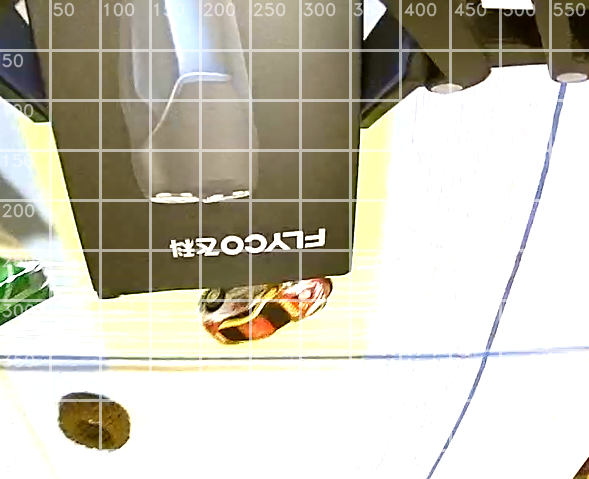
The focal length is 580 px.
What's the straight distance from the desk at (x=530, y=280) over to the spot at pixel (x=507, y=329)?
around 36 mm
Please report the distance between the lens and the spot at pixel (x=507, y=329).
around 302 mm
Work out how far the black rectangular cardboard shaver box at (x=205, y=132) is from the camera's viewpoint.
around 135 mm
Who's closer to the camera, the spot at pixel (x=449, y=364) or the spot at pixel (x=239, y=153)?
the spot at pixel (x=239, y=153)
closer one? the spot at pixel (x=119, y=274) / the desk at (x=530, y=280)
the spot at pixel (x=119, y=274)
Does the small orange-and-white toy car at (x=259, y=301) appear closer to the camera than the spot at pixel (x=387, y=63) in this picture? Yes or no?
no
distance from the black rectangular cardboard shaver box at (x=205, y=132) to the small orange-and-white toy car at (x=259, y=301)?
around 135 mm
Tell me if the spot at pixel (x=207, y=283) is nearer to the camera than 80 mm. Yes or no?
no
